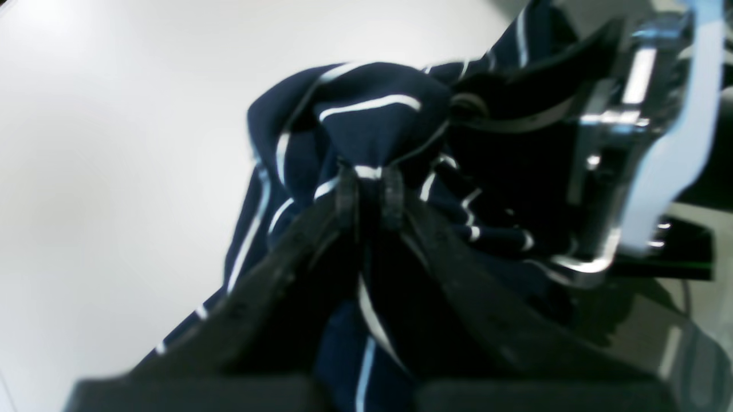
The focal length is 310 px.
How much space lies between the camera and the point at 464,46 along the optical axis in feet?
0.775

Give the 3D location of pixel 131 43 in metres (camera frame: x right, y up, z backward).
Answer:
(-0.189, 0.130, -0.240)

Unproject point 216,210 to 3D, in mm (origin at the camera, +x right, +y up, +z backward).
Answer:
(-100, -1, -198)

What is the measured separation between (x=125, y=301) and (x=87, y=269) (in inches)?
1.31

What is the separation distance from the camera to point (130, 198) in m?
0.201

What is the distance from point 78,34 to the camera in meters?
0.244

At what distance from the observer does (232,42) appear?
9.41 inches

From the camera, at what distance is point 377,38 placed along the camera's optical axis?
9.45 inches

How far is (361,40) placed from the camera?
24.0 cm

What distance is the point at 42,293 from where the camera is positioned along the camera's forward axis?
183 millimetres

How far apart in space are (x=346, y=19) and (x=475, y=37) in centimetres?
10.2

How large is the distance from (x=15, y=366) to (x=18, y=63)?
22.5 centimetres

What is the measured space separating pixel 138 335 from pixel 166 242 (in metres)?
0.055

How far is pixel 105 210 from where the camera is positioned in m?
0.199

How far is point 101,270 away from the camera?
0.187 meters

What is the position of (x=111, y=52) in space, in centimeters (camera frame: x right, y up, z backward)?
(-20.3, 12.2, -23.7)

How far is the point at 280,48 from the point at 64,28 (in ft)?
0.593

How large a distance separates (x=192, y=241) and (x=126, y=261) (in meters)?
0.041
